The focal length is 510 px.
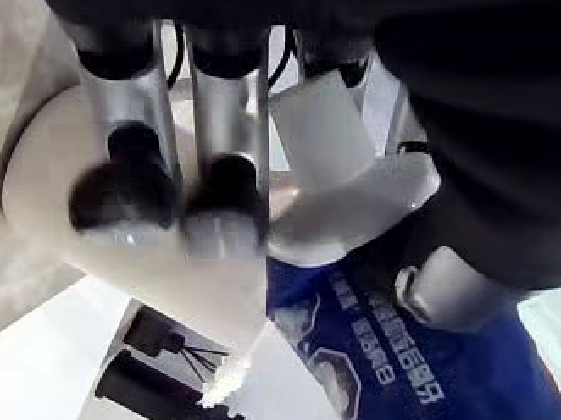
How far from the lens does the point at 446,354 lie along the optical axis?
0.10m

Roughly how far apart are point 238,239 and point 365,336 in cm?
3.5

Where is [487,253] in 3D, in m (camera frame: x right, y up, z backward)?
(0.032, -0.007, -0.077)

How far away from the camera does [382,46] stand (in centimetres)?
6.4

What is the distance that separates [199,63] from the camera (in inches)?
4.10

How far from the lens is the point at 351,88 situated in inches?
4.65

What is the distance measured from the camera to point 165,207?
10.2 centimetres

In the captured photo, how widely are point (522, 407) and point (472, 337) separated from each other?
0.02 meters

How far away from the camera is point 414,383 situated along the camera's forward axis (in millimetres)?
104

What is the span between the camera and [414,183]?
109 millimetres

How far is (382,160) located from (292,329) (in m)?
0.04

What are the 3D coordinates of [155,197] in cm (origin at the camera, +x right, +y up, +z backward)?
(-2.4, 0.2, -10.1)

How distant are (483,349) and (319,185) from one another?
0.05 m

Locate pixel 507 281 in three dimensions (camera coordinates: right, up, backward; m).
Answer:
(0.037, -0.012, -0.082)

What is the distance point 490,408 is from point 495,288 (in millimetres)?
28

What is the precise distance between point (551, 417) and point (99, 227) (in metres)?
0.10

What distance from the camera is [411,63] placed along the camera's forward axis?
6.1cm

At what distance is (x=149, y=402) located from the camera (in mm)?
565
